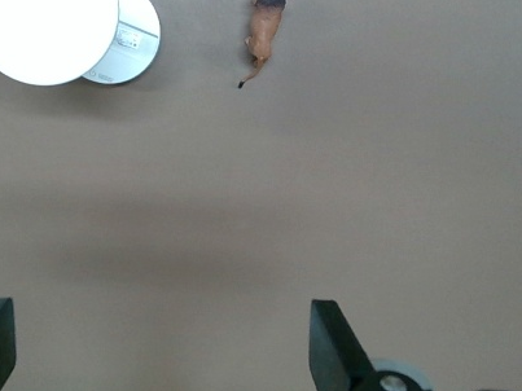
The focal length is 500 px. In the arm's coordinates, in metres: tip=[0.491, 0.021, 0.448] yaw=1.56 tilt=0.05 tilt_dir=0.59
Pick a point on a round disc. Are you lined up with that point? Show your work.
Round disc: at (39, 5)
Spot straight below the gripper: (176, 123)
Offset right in the image ≈ -0.099 m
Offset up in the image ≈ 0.124 m
Image right, in the arm's axes = (cos(yaw), sin(yaw)) = (cos(1.56), sin(1.56)) = (0.011, 1.000)
Image up, in the arm's axes = (-sin(yaw), cos(yaw)) = (-1.000, 0.011)
Move = offset right × image right + offset up × image up = -0.099 × (0.011, 1.000) + 0.124 × (-1.000, 0.011) = (-0.125, -0.098) m
Target = tip + move = (0.491, 0.021) + (-0.125, -0.098) = (0.366, -0.077) m
Length of the move = √((-0.125)² + (-0.098)²) = 0.159 m
Lined up (within 0.02 m)? 0.159 ≥ 0.02, so no
